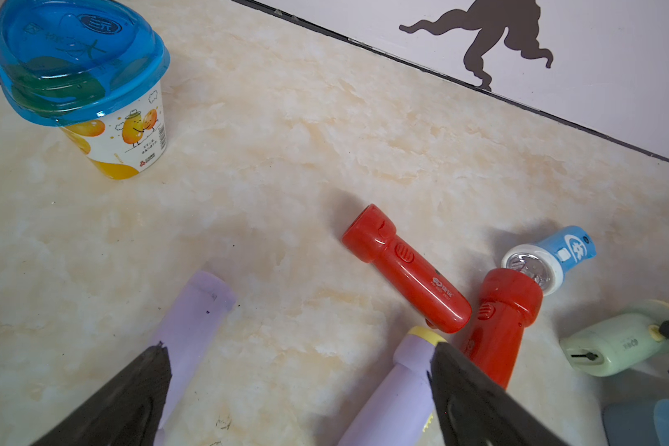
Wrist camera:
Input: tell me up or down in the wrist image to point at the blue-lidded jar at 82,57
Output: up
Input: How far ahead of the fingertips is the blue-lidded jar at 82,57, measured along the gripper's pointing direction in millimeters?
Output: 128
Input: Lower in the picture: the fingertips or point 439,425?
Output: point 439,425
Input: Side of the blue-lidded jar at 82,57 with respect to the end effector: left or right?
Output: left
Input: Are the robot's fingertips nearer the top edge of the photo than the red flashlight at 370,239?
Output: no
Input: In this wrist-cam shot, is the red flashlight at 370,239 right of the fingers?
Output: yes
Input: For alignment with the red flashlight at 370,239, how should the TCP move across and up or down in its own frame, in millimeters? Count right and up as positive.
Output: 65, -42
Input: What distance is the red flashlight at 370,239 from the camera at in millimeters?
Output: 237
